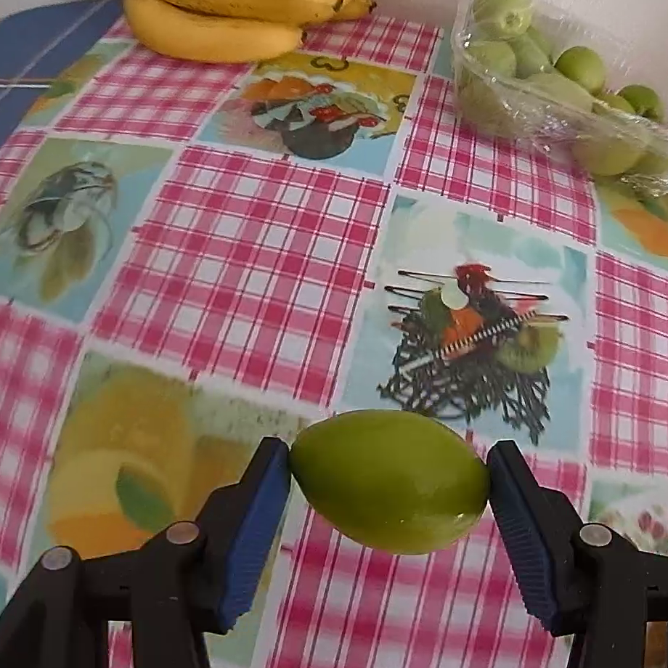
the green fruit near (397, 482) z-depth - 9.8 centimeters.
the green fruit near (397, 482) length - 5.2 centimeters.
